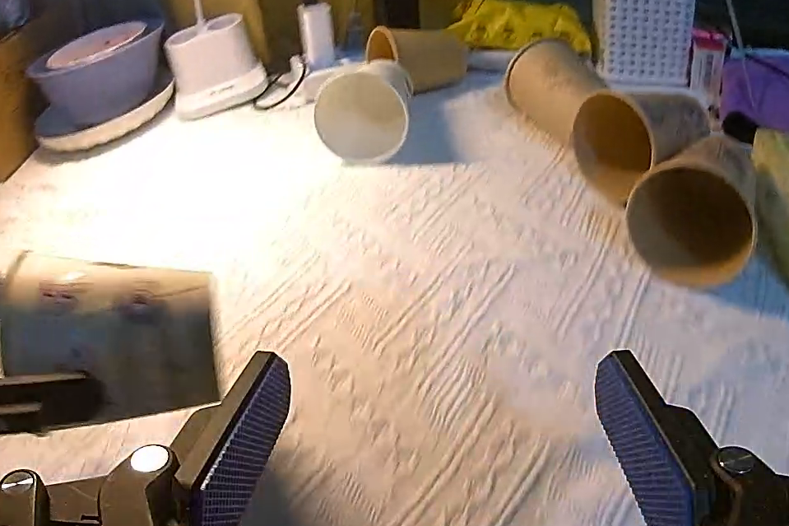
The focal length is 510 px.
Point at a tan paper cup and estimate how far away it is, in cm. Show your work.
Pixel: (433, 59)
Edges: (367, 57), (467, 64)
Size in the image = √((467 - 367)² + (64 - 57)²) = 100 px
Physical size ≈ 9.5 cm
Depth = focal length · physical size / size in the image = 510 · 9.5 / 100 = 48.5 cm
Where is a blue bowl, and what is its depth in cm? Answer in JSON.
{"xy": [104, 74], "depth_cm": 39.8}
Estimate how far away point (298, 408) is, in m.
0.215
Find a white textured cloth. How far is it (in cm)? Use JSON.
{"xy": [447, 519], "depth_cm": 17.2}
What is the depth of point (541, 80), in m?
0.364
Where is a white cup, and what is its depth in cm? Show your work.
Pixel: (359, 114)
Edges: (357, 163), (366, 64)
Size in the image = √((366 - 357)² + (163 - 64)²) = 99 px
Physical size ≈ 7.4 cm
Depth = focal length · physical size / size in the image = 510 · 7.4 / 99 = 38.1 cm
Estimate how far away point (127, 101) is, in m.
0.441
